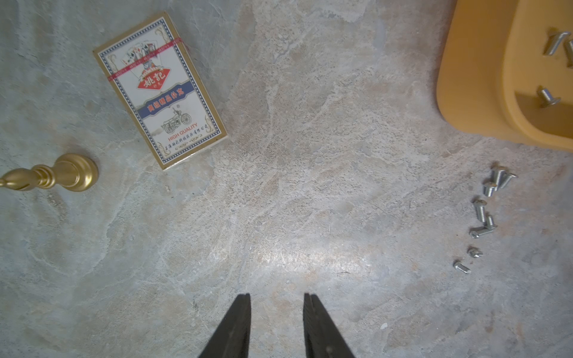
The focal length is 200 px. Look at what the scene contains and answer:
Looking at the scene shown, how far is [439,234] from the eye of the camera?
0.677 ft

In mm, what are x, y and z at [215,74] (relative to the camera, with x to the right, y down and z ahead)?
(-53, -83, 161)

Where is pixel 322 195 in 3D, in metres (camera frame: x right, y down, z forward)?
(0.039, 0.010, 0.188)

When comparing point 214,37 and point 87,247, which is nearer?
point 214,37

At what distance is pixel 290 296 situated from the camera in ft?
0.67

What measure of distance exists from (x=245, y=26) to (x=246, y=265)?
0.19 meters

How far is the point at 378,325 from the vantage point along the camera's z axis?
221 mm

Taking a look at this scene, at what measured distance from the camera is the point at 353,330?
0.22 metres

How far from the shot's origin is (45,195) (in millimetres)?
167

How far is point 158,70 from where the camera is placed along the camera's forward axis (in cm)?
14.2

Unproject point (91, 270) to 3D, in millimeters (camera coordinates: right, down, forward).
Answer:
(-172, 72, 182)

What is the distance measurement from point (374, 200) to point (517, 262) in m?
0.19

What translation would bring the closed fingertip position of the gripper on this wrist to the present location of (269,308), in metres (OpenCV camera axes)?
(-0.012, 0.067, 0.110)

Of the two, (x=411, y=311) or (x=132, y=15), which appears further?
(x=411, y=311)

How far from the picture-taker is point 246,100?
0.548 ft

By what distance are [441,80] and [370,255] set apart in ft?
0.53

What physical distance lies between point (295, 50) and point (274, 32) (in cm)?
2.1

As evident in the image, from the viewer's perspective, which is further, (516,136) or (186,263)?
(186,263)

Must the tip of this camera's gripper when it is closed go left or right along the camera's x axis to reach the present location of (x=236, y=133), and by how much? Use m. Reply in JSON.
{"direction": "left", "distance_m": 0.038}

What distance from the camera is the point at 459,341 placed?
9.31 inches

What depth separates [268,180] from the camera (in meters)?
0.18

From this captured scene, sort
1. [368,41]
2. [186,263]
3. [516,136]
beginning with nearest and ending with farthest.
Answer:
[516,136] < [368,41] < [186,263]

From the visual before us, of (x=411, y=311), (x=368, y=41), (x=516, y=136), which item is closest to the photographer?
(x=516, y=136)

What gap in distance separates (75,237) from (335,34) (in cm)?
27.5

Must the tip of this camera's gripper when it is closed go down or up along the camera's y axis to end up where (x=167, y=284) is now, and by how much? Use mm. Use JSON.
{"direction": "down", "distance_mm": 38}

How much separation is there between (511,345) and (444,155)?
0.25 metres

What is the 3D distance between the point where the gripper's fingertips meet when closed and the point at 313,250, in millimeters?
108
